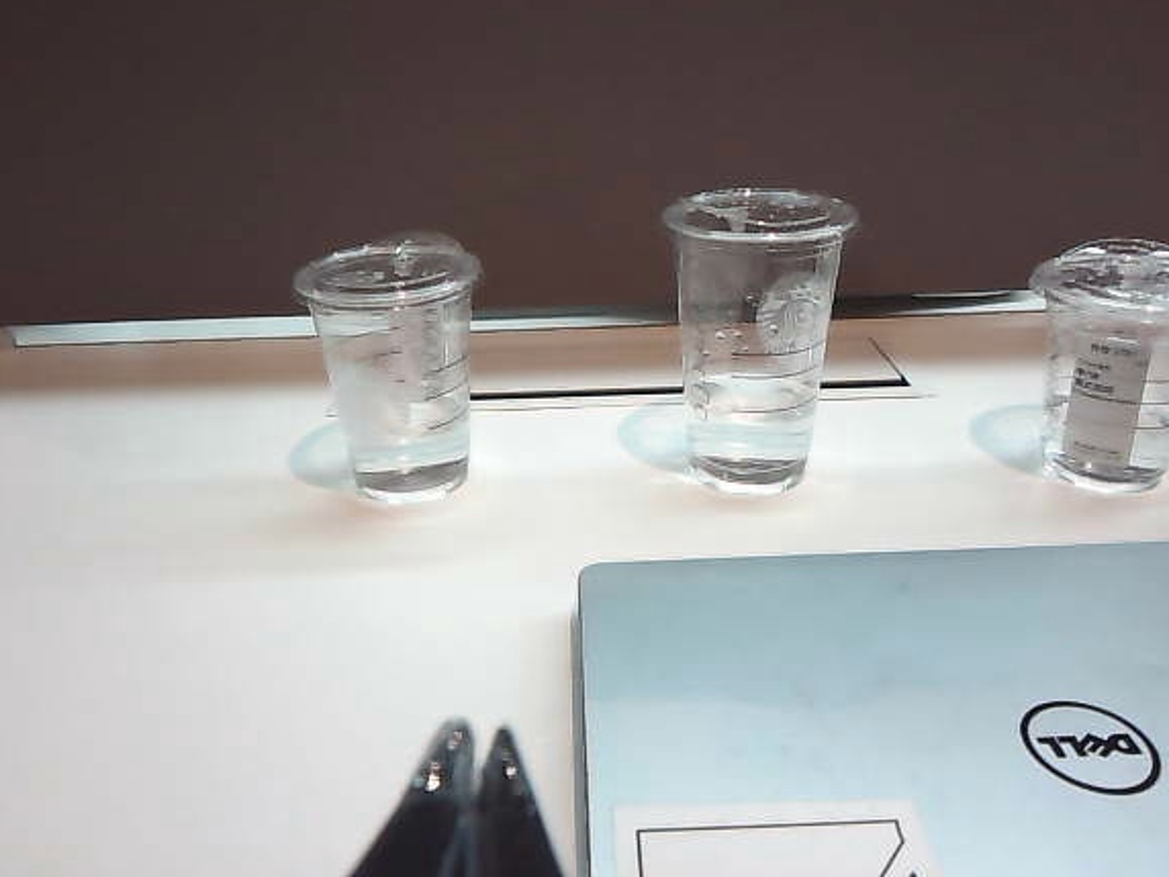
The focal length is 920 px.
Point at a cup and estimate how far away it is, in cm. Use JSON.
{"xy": [759, 252], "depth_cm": 43.5}
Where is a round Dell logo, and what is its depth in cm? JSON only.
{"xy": [1080, 743], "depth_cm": 30.4}
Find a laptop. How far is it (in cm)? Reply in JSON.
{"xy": [945, 712], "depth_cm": 31.9}
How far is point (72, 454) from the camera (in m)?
0.58
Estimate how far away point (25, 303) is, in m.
0.74
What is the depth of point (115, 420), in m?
0.63
